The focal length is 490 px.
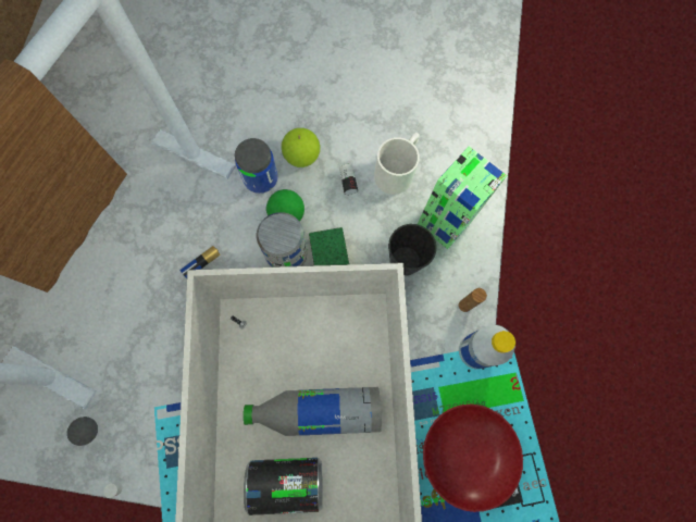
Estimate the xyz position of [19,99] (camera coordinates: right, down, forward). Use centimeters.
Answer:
(-33.1, -16.2, 49.6)

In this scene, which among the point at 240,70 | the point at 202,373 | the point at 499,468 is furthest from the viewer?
the point at 240,70

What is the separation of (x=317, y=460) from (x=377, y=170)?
0.482 meters

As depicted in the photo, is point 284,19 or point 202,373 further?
point 284,19

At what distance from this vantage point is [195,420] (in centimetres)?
66.9

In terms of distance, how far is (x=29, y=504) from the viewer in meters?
1.492

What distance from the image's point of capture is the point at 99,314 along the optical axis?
0.835 meters

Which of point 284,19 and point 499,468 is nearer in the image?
point 499,468

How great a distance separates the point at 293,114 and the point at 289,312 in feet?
1.259

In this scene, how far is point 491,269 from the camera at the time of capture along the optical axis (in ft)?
2.868

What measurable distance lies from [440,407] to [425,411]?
2.6 centimetres

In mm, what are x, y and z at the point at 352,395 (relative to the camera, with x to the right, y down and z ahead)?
(7, 204, 750)

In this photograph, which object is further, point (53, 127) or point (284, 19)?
point (284, 19)

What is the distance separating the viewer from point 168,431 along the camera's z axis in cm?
78.8

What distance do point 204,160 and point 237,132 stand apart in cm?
8.5

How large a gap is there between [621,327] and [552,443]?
462 mm

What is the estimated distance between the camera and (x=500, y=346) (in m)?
0.691

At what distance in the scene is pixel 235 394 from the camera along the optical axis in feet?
2.634

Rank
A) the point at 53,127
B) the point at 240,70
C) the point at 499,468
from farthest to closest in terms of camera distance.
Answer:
the point at 240,70 → the point at 499,468 → the point at 53,127

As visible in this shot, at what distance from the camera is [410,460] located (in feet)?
2.060

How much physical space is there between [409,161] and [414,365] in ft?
1.194

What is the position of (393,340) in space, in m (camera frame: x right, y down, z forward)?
(0.070, 0.125, 0.771)

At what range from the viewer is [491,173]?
715mm
